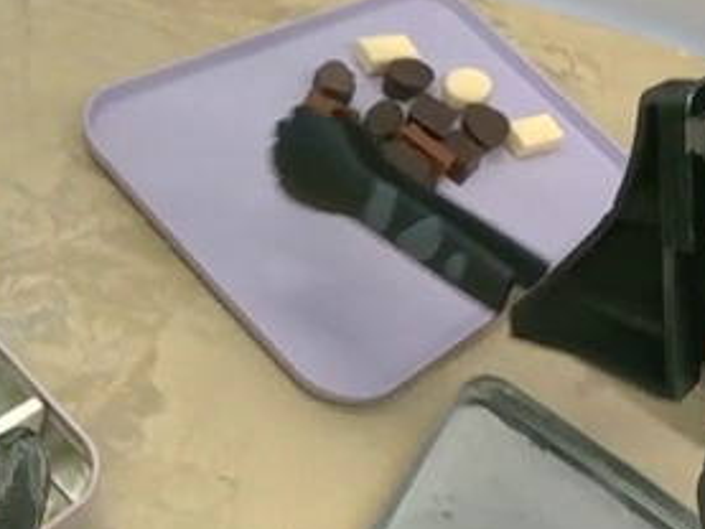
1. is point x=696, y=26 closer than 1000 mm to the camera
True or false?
True.
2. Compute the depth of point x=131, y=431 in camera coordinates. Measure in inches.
It's about 18.9 in away.
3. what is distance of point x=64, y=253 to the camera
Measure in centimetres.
Depth: 52.6 cm.
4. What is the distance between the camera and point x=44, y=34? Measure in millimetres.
About 608 mm.
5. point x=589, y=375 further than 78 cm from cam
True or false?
False.
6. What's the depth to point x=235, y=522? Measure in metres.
That's 0.469 m.
